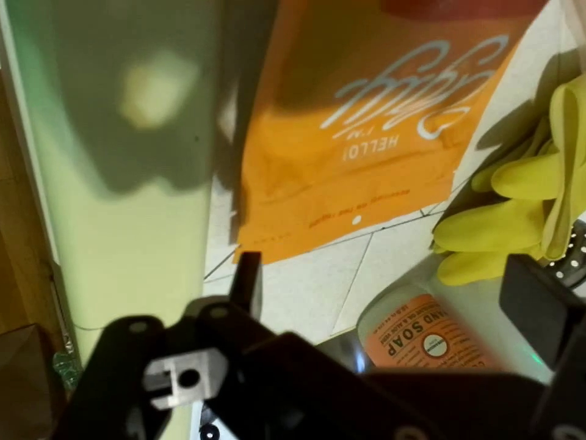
> What is the distance between the camera and point (452, 387)? Answer in centimetres. Roughly is fine. Format: JSON
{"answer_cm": 9}
> Which of point (86, 270) and point (403, 379) is at the front, depth-wise? Format: JSON
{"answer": "point (403, 379)"}
> Is point (312, 272) set back farther from the camera than point (290, 237)? Format: JSON
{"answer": true}
> Is point (583, 399) nearer to the point the photo was taken from than point (234, 153)? Format: JSON
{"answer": true}
> Tell me the distance between point (86, 270) and point (583, 399). Answer in centimetres. Roughly is fine. Format: JSON
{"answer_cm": 15}
> Taking depth into account, what's the distance between point (234, 153) and point (312, 272)? Answer in centimetres. Roughly is fine. Format: JSON
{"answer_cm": 11}
> what is distance between point (452, 387) and point (403, 379)
Answer in centimetres. Roughly is fine. Format: JSON
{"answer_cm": 1}
